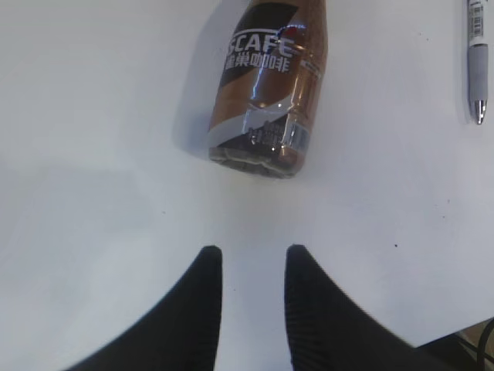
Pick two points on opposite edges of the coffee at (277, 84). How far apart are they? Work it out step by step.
Physical span: about 5.5 cm
Opposite edges: (222, 72), (319, 93)
Span in the image = sqrt((319 - 222)^2 + (93 - 72)^2) = 99 px
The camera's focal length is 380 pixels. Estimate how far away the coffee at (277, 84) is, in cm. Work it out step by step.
Depth = focal length * physical span / span in the image = 380 * 5.5 / 99 = 21.1 cm
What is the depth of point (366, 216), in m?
0.260
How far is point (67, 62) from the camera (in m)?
0.239
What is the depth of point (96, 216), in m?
0.237
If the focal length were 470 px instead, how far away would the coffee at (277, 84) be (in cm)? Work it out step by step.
Depth = focal length * physical span / span in the image = 470 * 5.5 / 99 = 26.1 cm
